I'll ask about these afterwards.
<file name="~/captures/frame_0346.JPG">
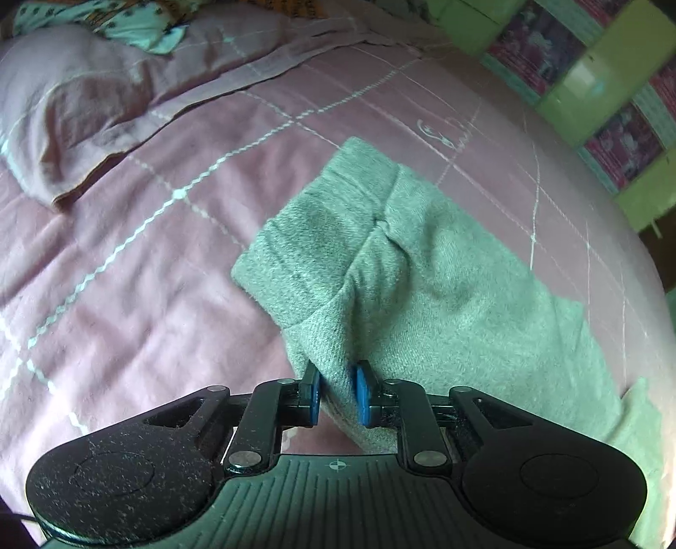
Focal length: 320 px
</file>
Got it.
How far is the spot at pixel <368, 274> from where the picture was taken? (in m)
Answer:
0.163 meters
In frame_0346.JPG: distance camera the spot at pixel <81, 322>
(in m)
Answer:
0.135 meters
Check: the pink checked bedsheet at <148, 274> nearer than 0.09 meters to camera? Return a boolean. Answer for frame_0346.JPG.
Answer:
false
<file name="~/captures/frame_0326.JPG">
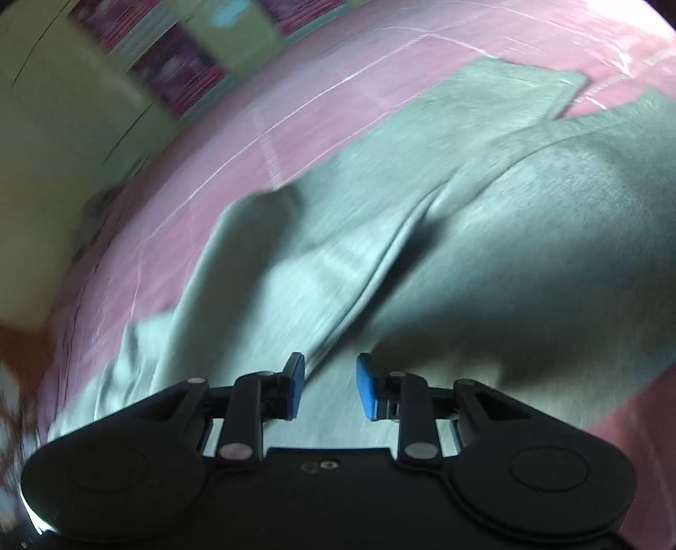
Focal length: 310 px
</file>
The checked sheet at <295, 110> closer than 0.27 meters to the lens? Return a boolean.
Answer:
false
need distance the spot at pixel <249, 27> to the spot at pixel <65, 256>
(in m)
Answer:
1.492 meters
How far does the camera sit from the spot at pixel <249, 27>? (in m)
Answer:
1.210 meters
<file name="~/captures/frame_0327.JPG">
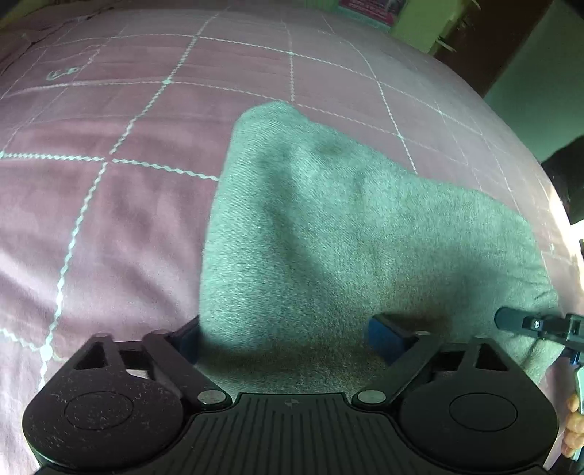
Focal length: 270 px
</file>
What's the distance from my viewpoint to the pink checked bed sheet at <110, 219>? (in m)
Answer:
0.148 meters
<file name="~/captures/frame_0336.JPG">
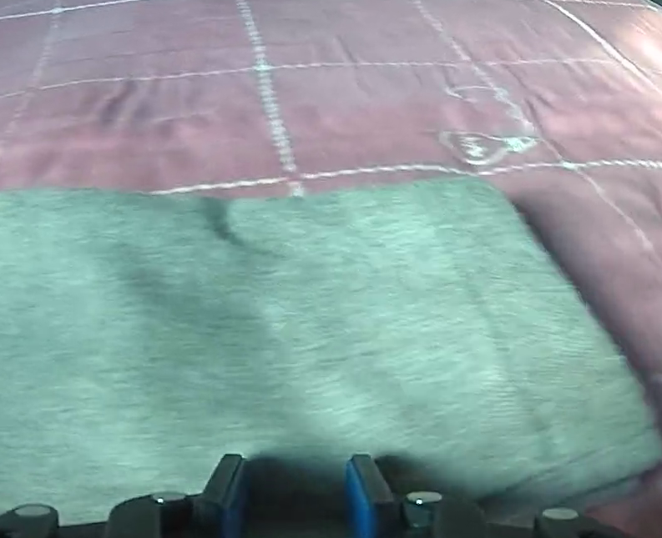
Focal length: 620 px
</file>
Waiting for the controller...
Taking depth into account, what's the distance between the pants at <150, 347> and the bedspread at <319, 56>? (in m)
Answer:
0.279 meters
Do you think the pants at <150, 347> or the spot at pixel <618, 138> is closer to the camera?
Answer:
the pants at <150, 347>
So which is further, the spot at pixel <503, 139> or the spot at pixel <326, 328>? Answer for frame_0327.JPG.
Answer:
the spot at pixel <503, 139>
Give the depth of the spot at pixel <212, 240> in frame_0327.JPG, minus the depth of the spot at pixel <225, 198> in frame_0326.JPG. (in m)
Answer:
-0.307 meters
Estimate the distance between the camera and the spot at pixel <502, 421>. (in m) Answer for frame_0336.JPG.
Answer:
0.159 meters
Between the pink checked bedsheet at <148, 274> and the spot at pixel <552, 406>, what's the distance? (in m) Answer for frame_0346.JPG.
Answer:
0.333 meters
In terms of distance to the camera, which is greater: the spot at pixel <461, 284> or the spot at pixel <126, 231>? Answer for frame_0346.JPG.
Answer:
the spot at pixel <461, 284>
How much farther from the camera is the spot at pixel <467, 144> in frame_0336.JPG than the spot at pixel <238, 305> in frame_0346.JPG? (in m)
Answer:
0.134 meters
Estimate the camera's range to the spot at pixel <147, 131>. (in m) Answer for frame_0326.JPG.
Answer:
1.463 meters
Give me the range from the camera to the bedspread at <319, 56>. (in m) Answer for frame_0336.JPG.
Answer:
0.394 meters
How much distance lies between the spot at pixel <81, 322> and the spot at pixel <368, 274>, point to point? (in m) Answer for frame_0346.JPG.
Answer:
0.166 meters
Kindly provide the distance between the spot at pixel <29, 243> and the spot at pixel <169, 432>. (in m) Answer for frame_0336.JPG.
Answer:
0.096 meters
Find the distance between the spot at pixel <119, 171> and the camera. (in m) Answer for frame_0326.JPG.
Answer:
1.563 meters
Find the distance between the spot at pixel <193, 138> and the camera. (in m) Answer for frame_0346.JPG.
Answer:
0.219 meters
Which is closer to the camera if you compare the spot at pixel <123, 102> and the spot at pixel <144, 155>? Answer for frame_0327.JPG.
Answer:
the spot at pixel <144, 155>
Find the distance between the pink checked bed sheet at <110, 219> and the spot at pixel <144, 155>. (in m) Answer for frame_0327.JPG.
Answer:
0.057 meters
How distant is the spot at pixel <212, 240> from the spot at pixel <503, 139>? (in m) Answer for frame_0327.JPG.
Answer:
0.782 meters
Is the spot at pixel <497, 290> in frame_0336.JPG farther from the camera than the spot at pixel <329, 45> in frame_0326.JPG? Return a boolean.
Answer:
false
